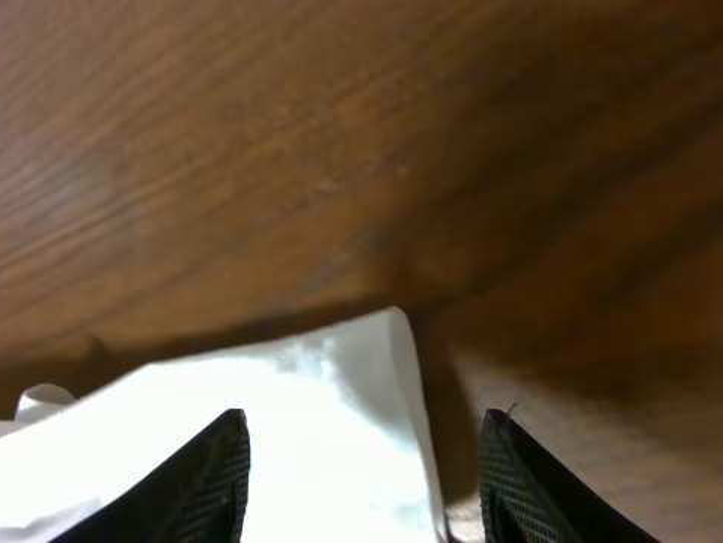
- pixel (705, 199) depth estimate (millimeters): 107
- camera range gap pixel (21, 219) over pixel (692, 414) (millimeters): 92
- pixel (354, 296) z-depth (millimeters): 141
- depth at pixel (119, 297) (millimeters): 179
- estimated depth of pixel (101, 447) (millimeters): 171
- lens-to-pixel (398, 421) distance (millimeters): 132
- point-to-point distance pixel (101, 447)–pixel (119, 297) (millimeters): 52
